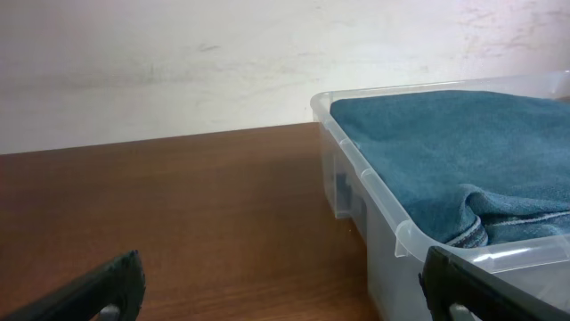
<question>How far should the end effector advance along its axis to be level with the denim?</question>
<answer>17.5cm</answer>
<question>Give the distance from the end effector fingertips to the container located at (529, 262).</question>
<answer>13.0cm</answer>
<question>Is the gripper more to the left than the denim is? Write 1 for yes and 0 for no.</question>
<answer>1</answer>
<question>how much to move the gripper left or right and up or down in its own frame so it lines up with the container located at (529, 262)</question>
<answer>12.0cm to the right / 3.4cm down</answer>
